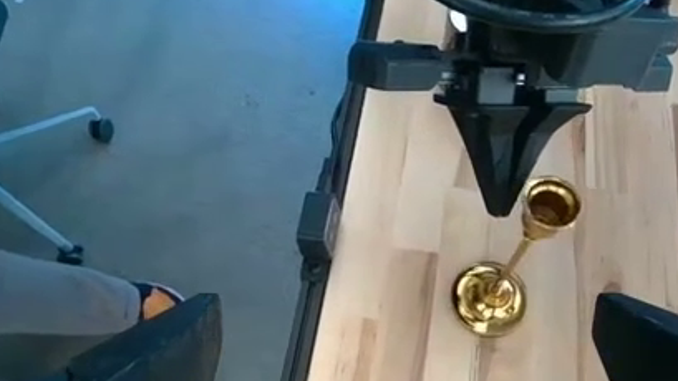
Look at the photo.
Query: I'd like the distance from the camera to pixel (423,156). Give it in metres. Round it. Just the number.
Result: 0.54
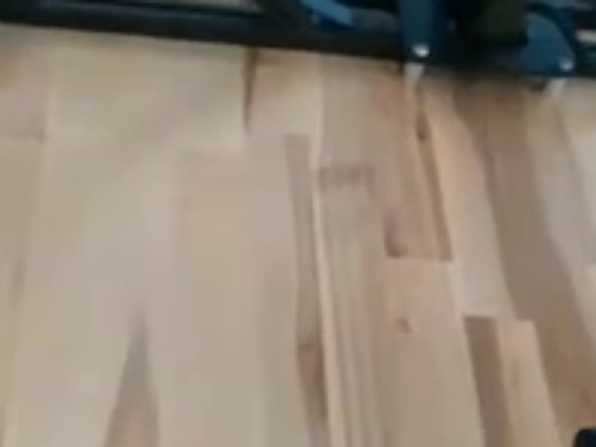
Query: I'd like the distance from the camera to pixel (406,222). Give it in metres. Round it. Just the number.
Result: 0.65
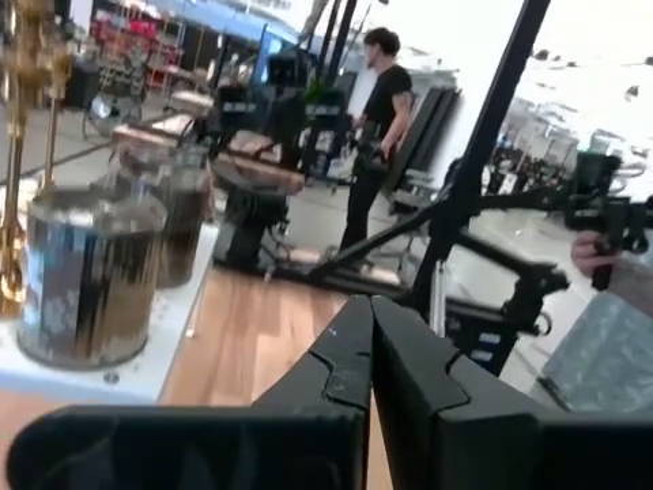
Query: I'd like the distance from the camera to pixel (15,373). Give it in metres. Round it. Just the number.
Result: 0.25
